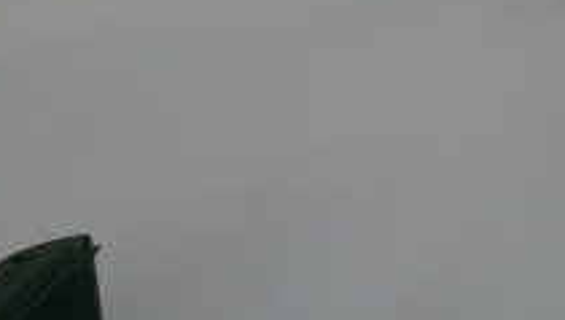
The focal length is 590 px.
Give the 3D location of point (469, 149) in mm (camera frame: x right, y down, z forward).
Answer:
(74, -4, 228)

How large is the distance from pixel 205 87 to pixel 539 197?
0.144 meters

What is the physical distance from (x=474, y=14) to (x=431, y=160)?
0.127 metres

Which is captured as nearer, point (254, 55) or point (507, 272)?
point (507, 272)

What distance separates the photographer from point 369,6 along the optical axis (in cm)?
31.6

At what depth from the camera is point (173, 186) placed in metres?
0.211

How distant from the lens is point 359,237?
0.629ft

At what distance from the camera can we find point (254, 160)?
22.2cm

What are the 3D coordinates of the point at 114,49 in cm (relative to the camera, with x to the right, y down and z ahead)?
(-7.7, -5.0, 28.1)

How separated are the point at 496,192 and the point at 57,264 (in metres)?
0.169

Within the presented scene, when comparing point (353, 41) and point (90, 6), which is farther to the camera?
point (90, 6)

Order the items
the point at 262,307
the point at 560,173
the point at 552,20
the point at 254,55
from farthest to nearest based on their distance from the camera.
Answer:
the point at 552,20 > the point at 254,55 > the point at 560,173 > the point at 262,307

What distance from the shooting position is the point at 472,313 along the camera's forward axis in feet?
0.552

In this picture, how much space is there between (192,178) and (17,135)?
0.240ft

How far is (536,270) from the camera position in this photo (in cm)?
18.1

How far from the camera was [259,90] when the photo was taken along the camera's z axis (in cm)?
25.7

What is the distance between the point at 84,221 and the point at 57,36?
0.127 metres

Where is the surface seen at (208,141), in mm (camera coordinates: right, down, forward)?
(-28, -7, 230)

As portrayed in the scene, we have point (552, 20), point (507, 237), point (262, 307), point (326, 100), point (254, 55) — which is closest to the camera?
point (262, 307)

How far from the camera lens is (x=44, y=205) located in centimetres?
20.4

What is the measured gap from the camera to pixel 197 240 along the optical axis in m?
0.191

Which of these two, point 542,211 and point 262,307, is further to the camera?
point 542,211

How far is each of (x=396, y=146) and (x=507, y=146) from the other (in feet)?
0.146
